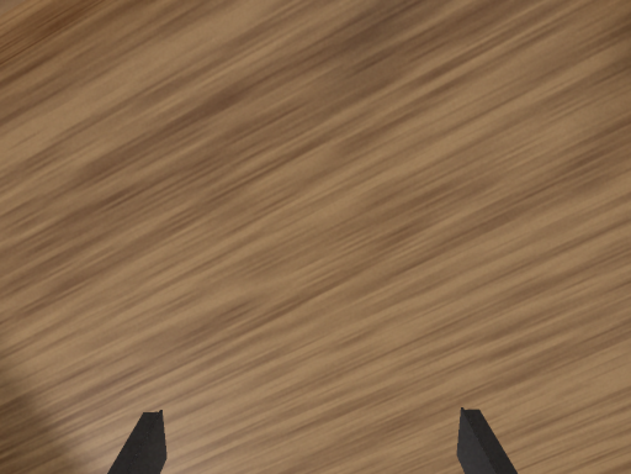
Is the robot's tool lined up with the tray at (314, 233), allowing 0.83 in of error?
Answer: no
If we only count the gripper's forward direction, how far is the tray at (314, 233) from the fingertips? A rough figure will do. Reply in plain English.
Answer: The remaining forward travel before the fingers are even with the tray at (314, 233) is 2 in.
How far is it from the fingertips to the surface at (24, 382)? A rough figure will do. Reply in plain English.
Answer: Measured at the fingertips, my distance to the surface at (24, 382) is 5 in.
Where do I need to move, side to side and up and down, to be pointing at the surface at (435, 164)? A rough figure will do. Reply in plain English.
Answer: The in-plane displacement between the gripper axis and the surface at (435, 164) amounts to 2 in right and 3 in up.
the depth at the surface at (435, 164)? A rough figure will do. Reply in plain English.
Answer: The range from the camera to the surface at (435, 164) is 6 in.
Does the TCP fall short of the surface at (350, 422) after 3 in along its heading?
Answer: no
